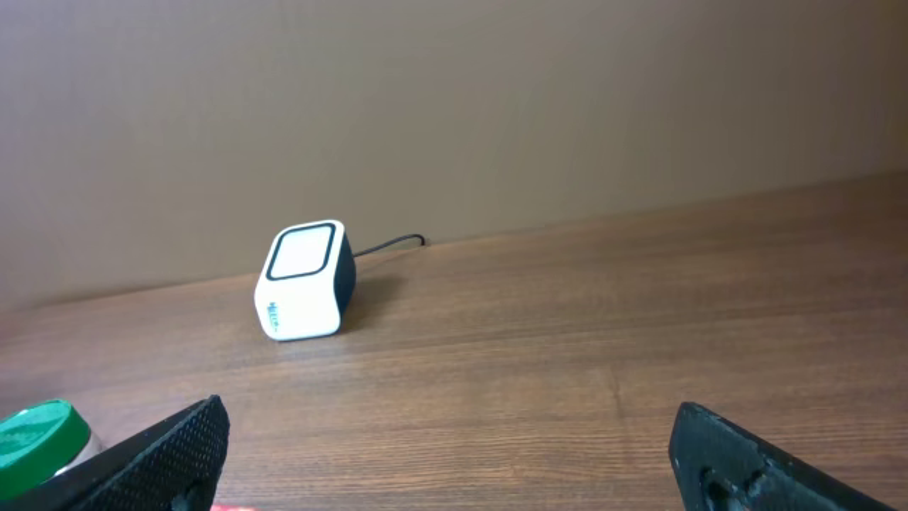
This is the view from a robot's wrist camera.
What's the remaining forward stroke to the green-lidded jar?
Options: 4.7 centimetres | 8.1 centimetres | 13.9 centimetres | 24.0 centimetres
13.9 centimetres
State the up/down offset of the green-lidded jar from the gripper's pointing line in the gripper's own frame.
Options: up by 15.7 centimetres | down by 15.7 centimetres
down by 15.7 centimetres
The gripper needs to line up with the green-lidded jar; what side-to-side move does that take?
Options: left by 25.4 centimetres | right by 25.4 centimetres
left by 25.4 centimetres
